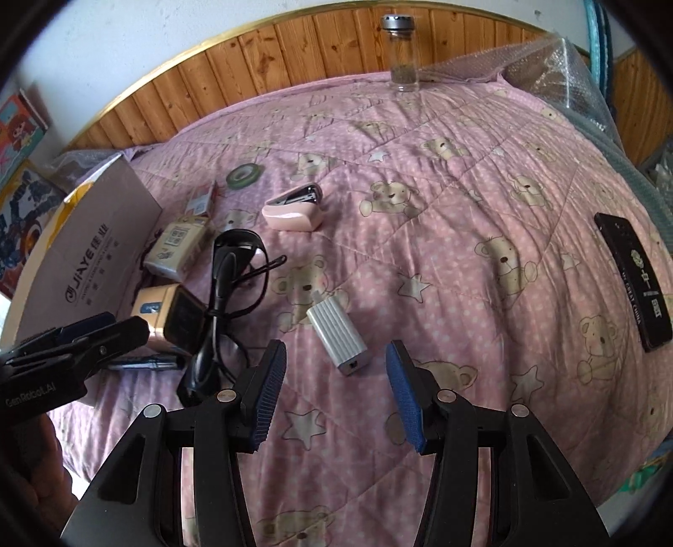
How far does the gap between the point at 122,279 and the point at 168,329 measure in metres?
0.183

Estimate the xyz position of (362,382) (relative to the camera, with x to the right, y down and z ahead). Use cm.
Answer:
(1.9, 6.6, 15.6)

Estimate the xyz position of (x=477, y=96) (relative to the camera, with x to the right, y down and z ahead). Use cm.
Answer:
(31.1, -39.3, 39.2)

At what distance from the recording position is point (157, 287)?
178mm

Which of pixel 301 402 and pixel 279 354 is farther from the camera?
pixel 301 402

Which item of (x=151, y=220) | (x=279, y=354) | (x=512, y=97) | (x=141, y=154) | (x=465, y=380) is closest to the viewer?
(x=279, y=354)

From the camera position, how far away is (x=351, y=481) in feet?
0.398

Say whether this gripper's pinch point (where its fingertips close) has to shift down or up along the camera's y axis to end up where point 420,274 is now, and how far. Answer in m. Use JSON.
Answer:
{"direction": "up", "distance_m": 0.040}

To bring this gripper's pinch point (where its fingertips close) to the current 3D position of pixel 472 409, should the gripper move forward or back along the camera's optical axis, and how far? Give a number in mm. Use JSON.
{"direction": "back", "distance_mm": 62}

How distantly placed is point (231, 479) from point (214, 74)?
2.503 ft

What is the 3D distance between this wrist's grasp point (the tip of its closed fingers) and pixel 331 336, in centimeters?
2.2

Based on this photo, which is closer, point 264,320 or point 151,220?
point 264,320

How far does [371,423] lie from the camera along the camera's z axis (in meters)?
0.140

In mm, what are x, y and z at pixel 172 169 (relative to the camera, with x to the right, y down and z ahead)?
(-330, -224, 425)

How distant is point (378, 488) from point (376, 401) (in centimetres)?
5.8

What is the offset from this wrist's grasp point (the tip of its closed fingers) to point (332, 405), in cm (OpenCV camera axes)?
(-0.2, 4.4, 2.2)

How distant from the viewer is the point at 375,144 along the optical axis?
30.8cm

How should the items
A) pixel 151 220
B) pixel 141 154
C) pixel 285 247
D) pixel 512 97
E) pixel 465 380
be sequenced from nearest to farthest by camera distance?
pixel 465 380, pixel 285 247, pixel 151 220, pixel 512 97, pixel 141 154

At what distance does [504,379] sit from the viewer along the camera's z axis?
0.434 feet

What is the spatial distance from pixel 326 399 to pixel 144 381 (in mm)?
176

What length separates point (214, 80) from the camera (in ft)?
1.552

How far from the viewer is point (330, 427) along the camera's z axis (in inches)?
5.66

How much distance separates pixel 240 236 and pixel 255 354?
9.3 cm

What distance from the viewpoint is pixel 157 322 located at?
159 millimetres

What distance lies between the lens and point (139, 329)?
0.126 meters

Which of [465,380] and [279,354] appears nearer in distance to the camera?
[279,354]
